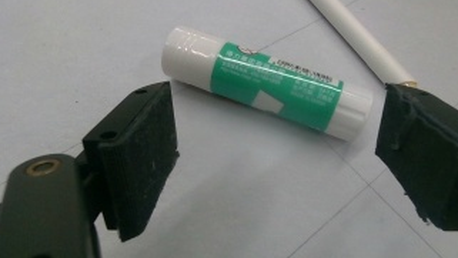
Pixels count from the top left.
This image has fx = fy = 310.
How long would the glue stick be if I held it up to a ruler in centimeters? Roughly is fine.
Approx. 10cm
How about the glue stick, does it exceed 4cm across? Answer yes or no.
No
